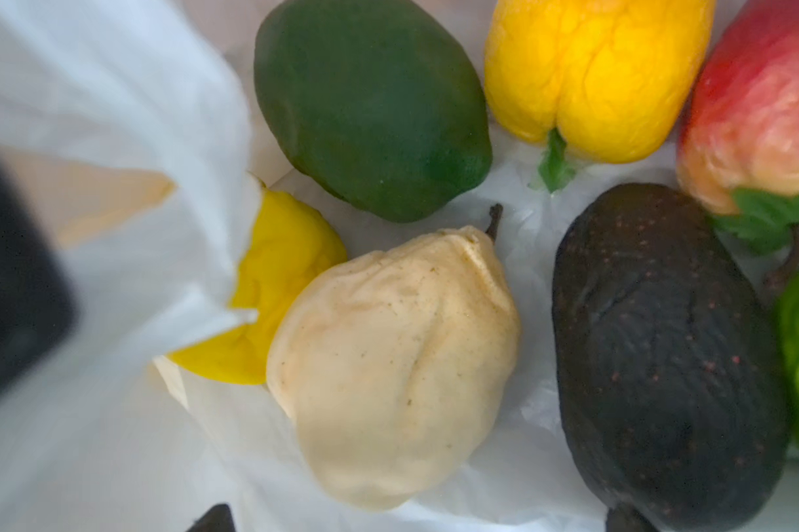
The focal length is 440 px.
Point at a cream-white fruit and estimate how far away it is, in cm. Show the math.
Location: (393, 354)
Edges: (293, 423), (516, 309)
Size in the image = sqrt((516 - 293)^2 + (423 - 309)^2) = 250 px
Physical size: about 6.5 cm
Distance from the camera = focal length * physical size / size in the image = 440 * 6.5 / 250 = 11.4 cm
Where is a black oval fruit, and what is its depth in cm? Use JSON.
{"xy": [673, 397], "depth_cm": 9.9}
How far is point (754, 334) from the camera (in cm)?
10.0
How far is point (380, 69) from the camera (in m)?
0.125
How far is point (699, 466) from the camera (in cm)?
9.6
